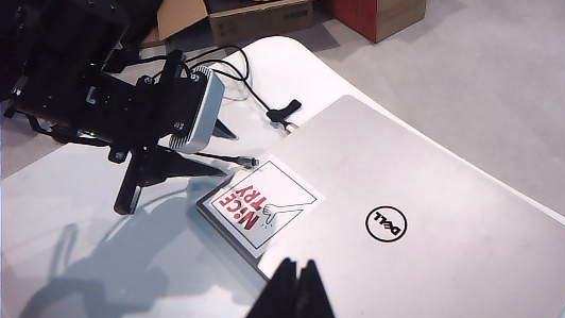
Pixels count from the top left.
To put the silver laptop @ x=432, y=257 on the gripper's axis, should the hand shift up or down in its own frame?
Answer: down
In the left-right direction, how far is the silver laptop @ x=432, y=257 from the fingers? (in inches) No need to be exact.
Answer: right by 3 inches
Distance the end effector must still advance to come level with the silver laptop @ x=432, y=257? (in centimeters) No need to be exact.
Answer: ~24 centimeters
